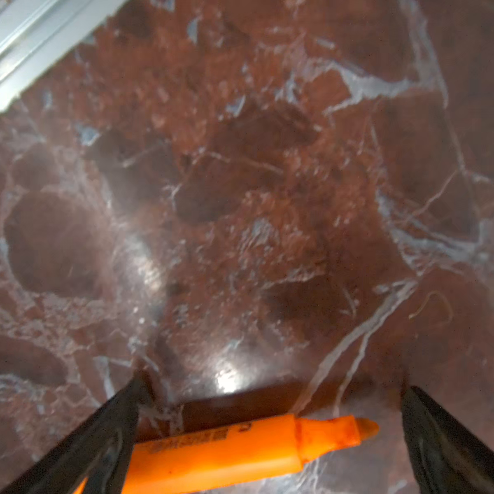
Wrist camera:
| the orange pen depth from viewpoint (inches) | 3.5 |
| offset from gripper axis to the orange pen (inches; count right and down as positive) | (-0.3, 0.3) |
